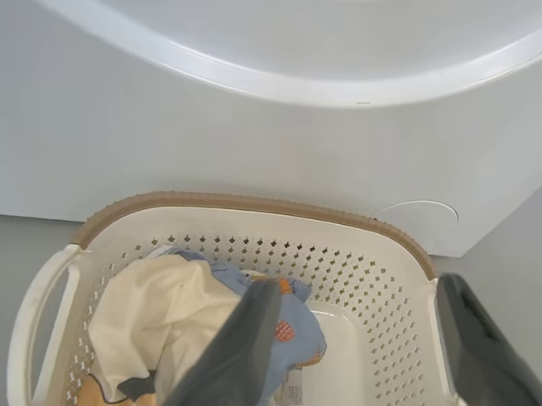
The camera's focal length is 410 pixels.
the basket at (254, 203) depth estimate	35 cm.
depth at point (376, 369)	39 cm.
the blue garment at (300, 337) range from camera	32 cm.
